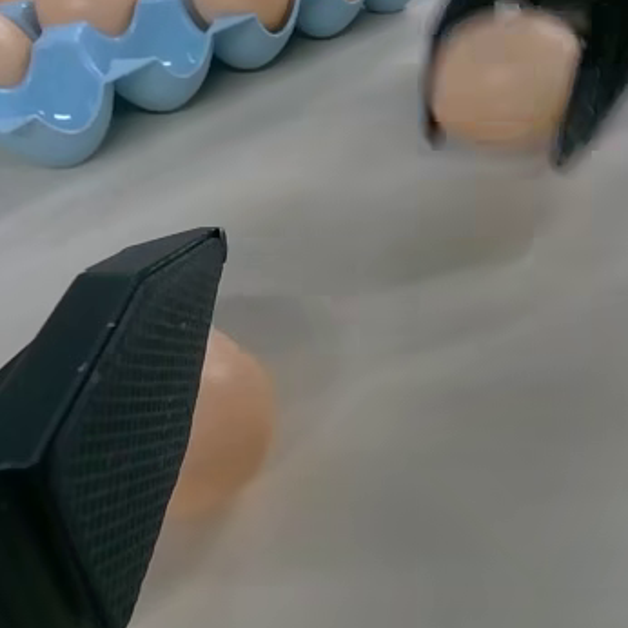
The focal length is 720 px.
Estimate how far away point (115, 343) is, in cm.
6.8
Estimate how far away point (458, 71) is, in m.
0.199
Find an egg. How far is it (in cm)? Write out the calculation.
Pixel: (503, 64)
Endpoints: (435, 69), (570, 84)
Apparent span = √((570 − 435)² + (84 − 69)²) = 136 px
Real span ≈ 3.8 cm
Depth = focal length × real span / apparent span = 720 × 3.8 / 136 = 20.1 cm
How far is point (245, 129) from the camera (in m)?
0.272
